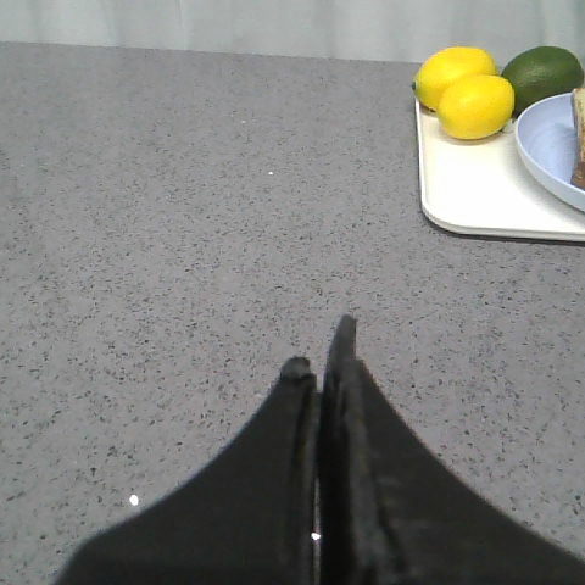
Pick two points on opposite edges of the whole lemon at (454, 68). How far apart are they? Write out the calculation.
Real size: about 7.7 cm
Edge pixels: (415, 93), (484, 51)
Apparent size = sqrt((484 - 415)^2 + (93 - 51)^2) = 81 px
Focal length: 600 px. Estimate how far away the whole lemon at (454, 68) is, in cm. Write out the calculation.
Distance from the camera = focal length * real size / apparent size = 600 * 7.7 / 81 = 57.0 cm
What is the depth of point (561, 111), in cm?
58.0
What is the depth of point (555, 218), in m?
0.479
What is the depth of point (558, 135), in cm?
56.7
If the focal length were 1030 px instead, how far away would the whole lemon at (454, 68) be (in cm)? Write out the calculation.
Distance from the camera = focal length * real size / apparent size = 1030 * 7.7 / 81 = 97.9 cm
